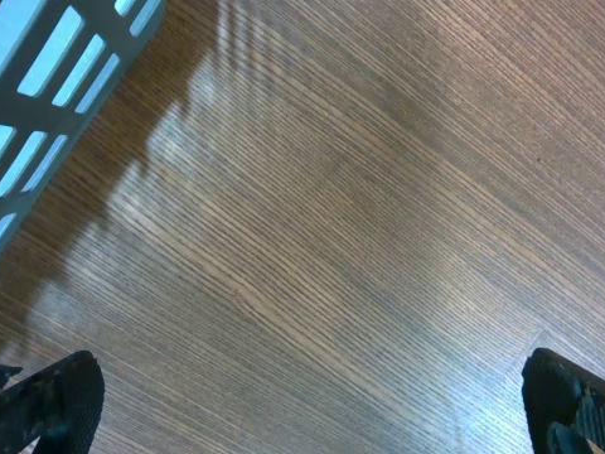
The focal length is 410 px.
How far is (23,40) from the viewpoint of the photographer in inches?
3.96

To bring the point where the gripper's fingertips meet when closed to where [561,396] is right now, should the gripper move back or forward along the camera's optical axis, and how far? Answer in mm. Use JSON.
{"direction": "back", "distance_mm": 19}

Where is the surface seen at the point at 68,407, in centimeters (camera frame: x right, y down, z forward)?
(-4.6, 3.6, 8.2)

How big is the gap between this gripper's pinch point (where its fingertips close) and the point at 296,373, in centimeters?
14.5

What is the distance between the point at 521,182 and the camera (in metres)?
0.237

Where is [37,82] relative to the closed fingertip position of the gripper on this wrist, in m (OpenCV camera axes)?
(-0.079, -0.076, 0.025)

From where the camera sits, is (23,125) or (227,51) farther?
(227,51)

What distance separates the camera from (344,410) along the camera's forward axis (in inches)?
9.30

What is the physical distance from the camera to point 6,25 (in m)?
0.092

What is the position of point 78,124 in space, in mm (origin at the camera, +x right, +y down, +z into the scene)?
(-96, -44, 178)

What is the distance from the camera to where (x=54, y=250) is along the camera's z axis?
0.696 feet

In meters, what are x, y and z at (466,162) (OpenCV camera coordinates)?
(0.095, -0.037, 0.232)

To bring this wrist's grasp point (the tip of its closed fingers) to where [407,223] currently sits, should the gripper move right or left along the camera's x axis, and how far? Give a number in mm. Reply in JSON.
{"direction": "right", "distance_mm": 58}

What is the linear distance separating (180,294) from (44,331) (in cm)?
7.1

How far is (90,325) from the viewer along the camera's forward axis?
0.217 m

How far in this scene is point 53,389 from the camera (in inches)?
3.06

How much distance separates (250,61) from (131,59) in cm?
5.7

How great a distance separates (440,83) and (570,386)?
0.189 m

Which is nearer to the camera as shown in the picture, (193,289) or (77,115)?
(77,115)

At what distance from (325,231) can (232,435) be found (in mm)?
126

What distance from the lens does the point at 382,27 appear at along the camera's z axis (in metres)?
0.220

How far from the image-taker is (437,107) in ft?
0.746

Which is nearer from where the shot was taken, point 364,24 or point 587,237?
point 364,24

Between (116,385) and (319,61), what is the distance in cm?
20.5

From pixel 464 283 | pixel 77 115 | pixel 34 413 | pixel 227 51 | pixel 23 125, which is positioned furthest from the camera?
pixel 464 283

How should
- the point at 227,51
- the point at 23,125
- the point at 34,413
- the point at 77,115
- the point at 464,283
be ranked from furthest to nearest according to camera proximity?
the point at 464,283 → the point at 227,51 → the point at 77,115 → the point at 23,125 → the point at 34,413

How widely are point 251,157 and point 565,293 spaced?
0.207 m
